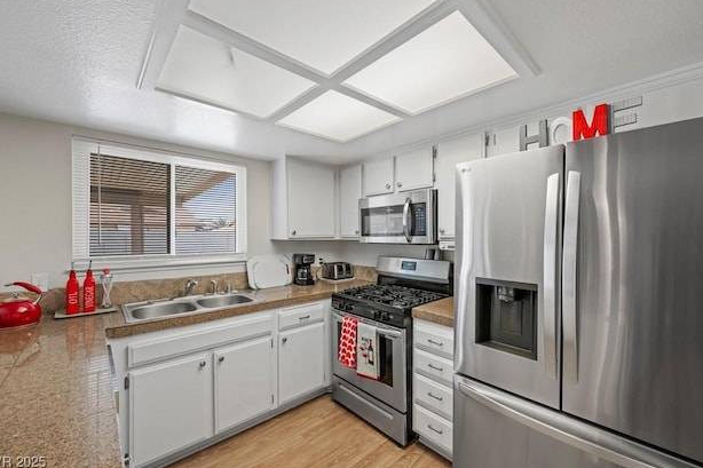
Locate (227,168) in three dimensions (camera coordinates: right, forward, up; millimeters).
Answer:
(-1179, 2839, 620)

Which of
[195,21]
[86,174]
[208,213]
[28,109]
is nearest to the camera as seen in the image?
[195,21]

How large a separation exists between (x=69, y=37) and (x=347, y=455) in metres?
2.57

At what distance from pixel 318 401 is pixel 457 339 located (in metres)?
1.60

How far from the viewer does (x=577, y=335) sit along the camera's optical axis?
3.83 feet

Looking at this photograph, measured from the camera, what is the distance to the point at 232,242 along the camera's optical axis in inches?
113

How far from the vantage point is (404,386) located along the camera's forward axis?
206 centimetres

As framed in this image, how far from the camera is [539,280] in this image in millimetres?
1273

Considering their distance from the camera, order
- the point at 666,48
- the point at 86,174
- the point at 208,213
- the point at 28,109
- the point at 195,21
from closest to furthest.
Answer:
the point at 195,21 < the point at 666,48 < the point at 28,109 < the point at 86,174 < the point at 208,213

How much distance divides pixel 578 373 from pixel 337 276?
228 cm

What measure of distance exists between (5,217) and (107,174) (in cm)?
60

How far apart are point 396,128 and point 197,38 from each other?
4.47 feet

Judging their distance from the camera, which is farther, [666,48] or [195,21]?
[666,48]

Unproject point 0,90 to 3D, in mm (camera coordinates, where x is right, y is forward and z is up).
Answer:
(-1829, 1542, 746)

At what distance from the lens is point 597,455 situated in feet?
3.67

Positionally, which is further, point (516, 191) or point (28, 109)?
point (28, 109)

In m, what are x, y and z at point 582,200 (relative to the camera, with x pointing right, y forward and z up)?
(0.88, 1.16, 0.13)

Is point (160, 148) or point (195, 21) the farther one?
point (160, 148)

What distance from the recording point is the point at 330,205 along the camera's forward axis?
10.6 ft

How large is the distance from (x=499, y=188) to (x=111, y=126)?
250 centimetres

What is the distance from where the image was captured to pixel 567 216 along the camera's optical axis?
1.18 m

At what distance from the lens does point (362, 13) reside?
1024mm

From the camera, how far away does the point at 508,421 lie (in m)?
1.37
